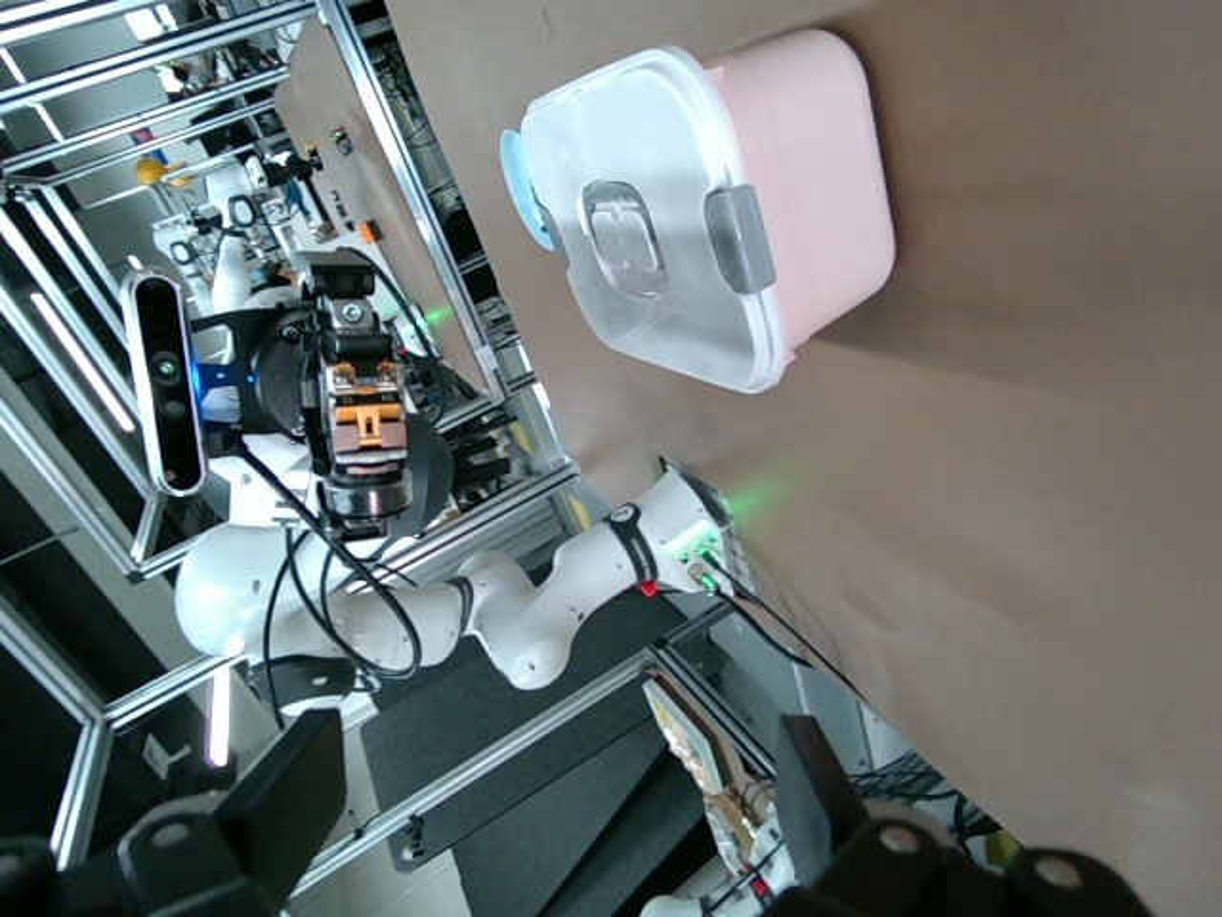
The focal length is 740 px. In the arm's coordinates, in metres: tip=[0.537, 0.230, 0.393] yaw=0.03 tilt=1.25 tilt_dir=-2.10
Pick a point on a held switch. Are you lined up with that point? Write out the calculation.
Held switch: at (365, 426)
Spot straight below the gripper: right of the picture
Offset right in the picture ≈ -0.155 m
Offset up in the picture ≈ -0.076 m
Picture right, in the arm's axes = (cos(yaw), sin(yaw)) = (cos(0.03), sin(0.03)) = (1.000, 0.030)
Picture up, in the arm's axes = (-sin(yaw), cos(yaw)) = (-0.030, 1.000)
Move = offset right × picture right + offset up × picture up = -0.155 × (1.000, 0.030) + (-0.076) × (-0.030, 1.000) = (-0.153, -0.081) m
Target = tip + move = (0.537, 0.230) + (-0.153, -0.081) = (0.384, 0.149) m
Distance to move = √((-0.153)² + (-0.081)²) = 0.173 m
Lined up (within 0.02 m)? 0.173 ≥ 0.02, so no
